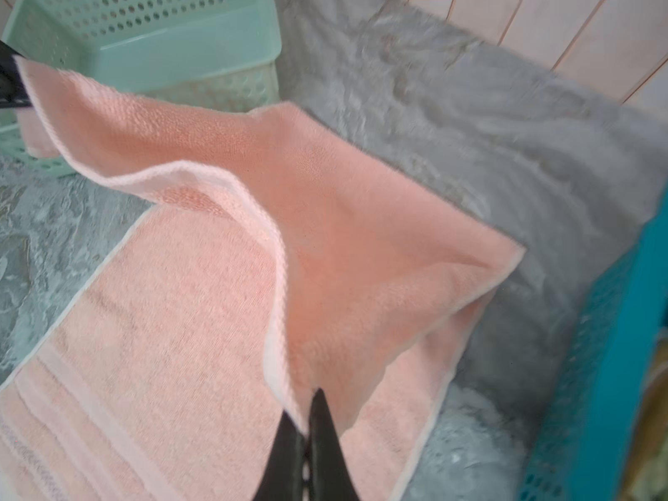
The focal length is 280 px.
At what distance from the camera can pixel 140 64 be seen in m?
0.39

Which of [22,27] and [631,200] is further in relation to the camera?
[22,27]

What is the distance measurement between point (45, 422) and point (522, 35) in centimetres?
63.2

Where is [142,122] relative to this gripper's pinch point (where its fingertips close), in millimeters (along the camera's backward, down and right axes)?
(-50, -116, -95)

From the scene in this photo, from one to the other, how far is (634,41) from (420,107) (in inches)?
7.79

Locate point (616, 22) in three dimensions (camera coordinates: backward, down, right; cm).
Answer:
(-30.7, -21.1, 27.5)

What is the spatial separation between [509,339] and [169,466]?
0.974 ft

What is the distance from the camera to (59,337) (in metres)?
0.25

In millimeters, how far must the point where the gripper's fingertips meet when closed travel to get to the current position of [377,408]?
162

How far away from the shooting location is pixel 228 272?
10.83 inches

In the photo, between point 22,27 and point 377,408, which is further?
point 22,27

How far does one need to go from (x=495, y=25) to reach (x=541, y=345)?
13.98 inches

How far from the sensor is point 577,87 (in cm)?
34.4

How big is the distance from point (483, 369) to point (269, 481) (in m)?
0.23

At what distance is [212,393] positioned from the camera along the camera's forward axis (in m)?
0.24

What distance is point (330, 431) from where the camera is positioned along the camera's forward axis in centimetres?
7.4

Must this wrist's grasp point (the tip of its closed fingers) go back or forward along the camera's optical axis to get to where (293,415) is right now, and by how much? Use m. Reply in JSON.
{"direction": "back", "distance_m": 0.017}

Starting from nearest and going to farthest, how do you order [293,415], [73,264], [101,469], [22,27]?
[293,415] < [101,469] < [73,264] < [22,27]

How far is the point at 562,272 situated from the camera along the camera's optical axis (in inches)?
10.63

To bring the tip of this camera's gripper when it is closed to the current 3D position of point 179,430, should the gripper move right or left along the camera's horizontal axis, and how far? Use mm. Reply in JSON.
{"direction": "left", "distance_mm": 120}

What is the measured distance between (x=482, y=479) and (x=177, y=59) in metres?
0.57

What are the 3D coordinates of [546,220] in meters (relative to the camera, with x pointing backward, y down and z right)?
(-0.288, -0.027, 0.197)

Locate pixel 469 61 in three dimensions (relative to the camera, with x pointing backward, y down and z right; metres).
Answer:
(-0.365, -0.220, 0.164)

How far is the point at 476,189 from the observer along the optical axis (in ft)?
0.99

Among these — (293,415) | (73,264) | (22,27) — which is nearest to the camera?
(293,415)

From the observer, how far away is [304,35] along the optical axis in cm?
39.6

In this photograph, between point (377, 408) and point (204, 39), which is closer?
point (377, 408)
